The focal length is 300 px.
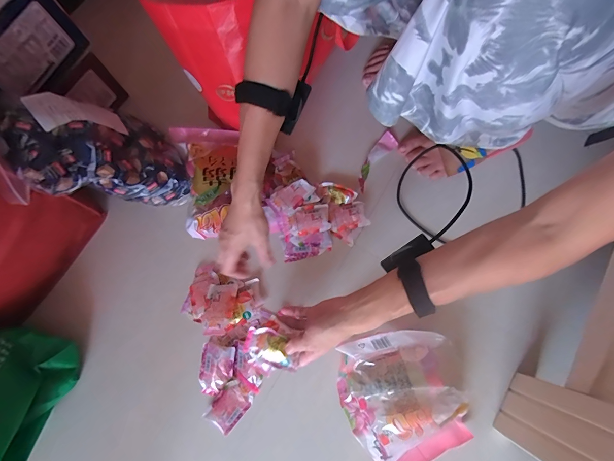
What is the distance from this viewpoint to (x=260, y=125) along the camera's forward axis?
1.164 ft

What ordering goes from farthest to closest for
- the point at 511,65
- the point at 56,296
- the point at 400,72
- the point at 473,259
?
the point at 56,296
the point at 473,259
the point at 400,72
the point at 511,65

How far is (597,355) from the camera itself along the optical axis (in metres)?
0.39

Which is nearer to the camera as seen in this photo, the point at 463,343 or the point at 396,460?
the point at 396,460

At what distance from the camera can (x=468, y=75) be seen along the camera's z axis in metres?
0.28

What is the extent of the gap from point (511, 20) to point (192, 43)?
1.255ft

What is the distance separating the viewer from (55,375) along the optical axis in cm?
46.3

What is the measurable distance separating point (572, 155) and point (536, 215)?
1.555 ft

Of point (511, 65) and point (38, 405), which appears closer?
point (511, 65)

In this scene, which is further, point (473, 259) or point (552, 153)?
point (552, 153)

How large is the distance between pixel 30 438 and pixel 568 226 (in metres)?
0.71

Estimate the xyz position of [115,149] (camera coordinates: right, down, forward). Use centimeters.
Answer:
(-28.0, -11.9, 44.7)

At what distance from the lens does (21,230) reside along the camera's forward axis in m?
0.42

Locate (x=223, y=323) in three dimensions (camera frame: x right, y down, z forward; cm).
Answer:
(-12.9, 14.4, 47.1)

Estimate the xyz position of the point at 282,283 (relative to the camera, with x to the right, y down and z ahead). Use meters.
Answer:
(-0.042, 0.093, 0.533)

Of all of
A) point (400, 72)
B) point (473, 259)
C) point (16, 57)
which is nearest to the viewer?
point (400, 72)

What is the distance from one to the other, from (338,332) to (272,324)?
114 millimetres

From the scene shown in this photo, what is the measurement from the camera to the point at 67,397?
1.556ft

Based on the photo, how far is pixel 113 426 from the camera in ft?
1.55

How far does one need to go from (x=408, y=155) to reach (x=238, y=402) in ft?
1.69

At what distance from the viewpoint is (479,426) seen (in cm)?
47.8

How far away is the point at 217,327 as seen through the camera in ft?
1.53

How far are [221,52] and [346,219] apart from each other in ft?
1.05
